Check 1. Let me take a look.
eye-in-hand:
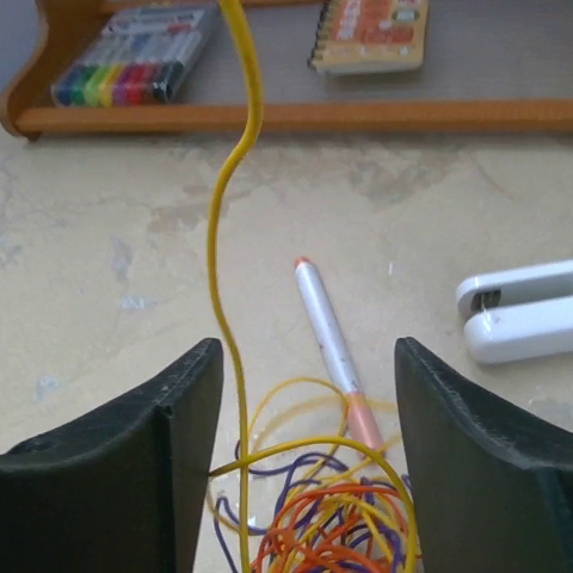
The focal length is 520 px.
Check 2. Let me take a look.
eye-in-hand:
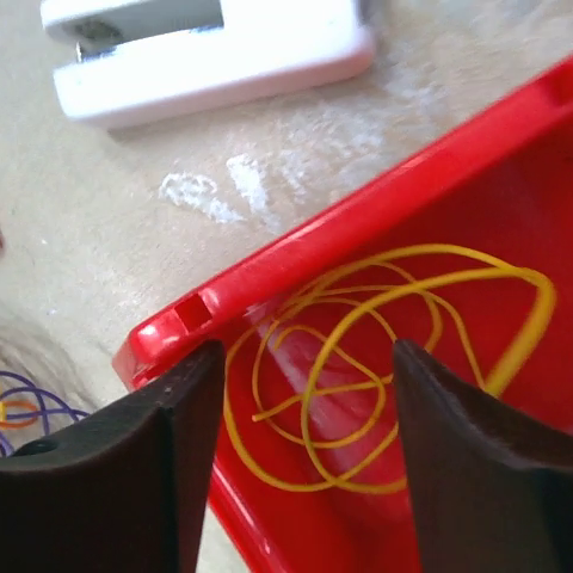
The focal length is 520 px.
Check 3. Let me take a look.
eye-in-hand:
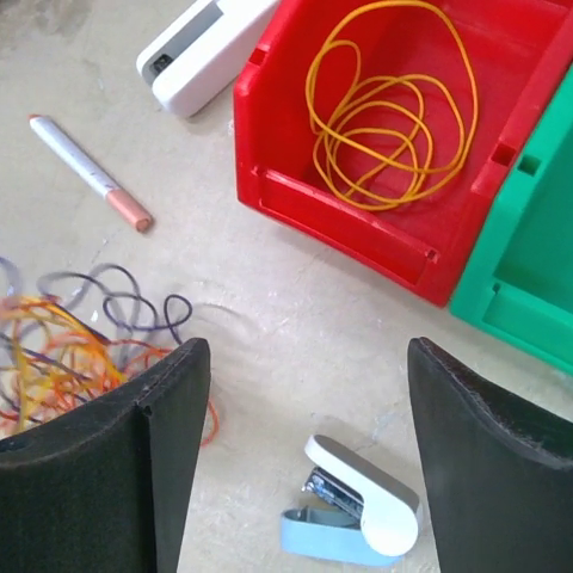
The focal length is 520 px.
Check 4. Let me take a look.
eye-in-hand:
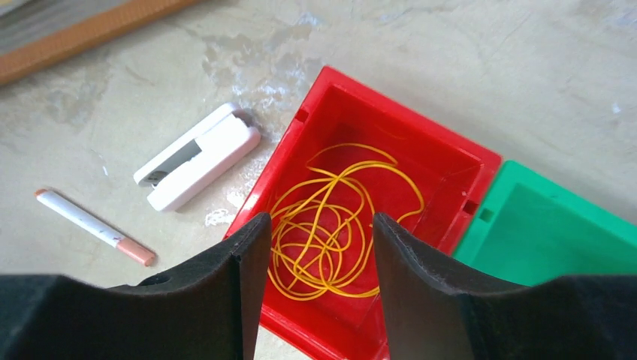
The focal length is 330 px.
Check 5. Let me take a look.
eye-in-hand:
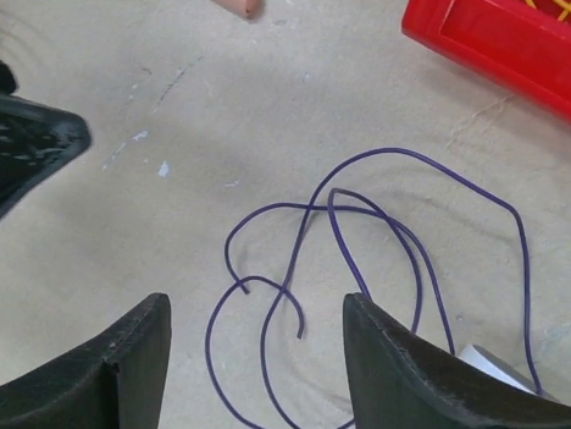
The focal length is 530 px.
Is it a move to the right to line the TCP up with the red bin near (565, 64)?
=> yes
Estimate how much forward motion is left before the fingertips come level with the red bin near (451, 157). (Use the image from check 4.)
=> 6.0 cm along the approach axis.
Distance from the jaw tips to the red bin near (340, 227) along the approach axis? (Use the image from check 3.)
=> That'd be 9.5 cm.
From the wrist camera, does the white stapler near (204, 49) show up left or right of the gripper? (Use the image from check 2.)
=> Left, no doubt.
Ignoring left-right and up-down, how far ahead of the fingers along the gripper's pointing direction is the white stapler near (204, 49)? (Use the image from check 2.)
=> Approximately 7.5 cm.
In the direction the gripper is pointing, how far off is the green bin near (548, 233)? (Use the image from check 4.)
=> 3.8 cm or so.
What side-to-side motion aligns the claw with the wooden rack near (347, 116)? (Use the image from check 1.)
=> Should be 2.5 cm to the right.
